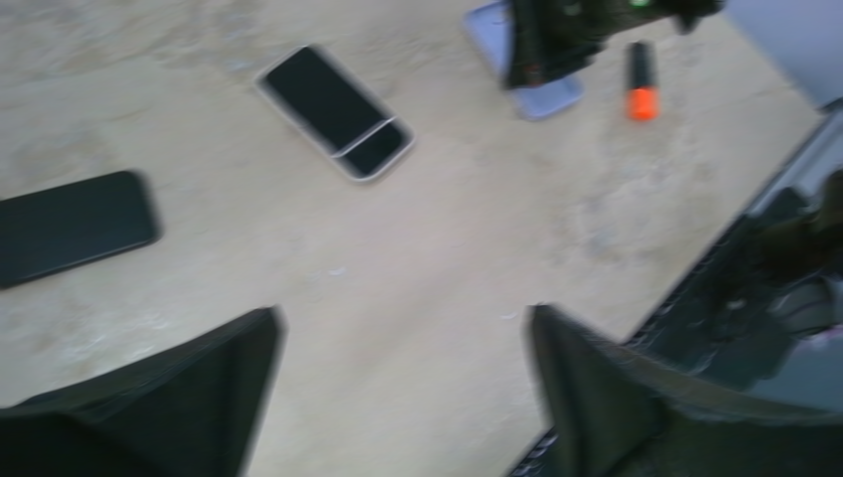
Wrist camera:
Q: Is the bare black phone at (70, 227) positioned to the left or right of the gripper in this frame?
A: Left
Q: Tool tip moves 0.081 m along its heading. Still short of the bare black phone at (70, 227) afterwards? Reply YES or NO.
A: YES
